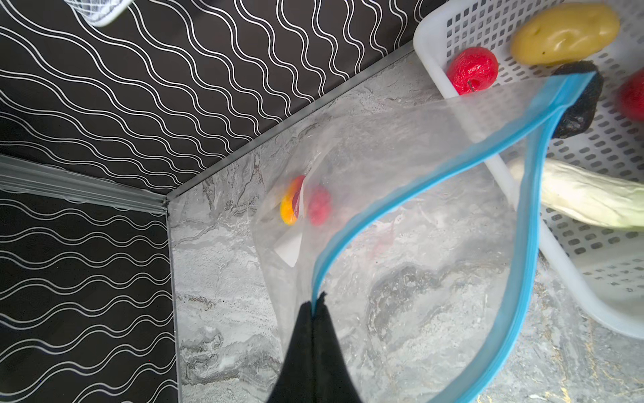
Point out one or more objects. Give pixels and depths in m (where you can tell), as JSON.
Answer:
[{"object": "clear zip-top bag", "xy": [401, 164]}, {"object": "blue zipper", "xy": [529, 244]}, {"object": "yellow-orange fruit", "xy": [288, 211], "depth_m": 0.404}]

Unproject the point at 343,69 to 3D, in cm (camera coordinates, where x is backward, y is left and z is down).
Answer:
(-44.1, -5.4, -21.6)

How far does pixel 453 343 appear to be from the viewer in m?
0.281

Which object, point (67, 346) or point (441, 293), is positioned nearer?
point (441, 293)

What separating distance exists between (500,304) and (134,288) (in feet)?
2.102

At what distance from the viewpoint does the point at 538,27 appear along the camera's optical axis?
0.284 meters

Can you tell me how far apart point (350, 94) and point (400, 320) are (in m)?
0.357

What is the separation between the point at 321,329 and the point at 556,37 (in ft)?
1.355

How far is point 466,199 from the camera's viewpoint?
1.025 feet

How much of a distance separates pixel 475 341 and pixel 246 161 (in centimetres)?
46.3

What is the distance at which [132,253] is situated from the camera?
1.636 feet

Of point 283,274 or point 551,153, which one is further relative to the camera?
point 283,274

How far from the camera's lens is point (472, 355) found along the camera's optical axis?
0.891 feet

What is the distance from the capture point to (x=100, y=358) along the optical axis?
385 mm

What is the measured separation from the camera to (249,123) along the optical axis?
0.482 meters

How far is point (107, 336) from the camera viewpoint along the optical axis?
0.404 m

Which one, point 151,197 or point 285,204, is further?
point 151,197

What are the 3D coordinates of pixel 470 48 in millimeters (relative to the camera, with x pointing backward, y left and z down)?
(-305, -210, -177)
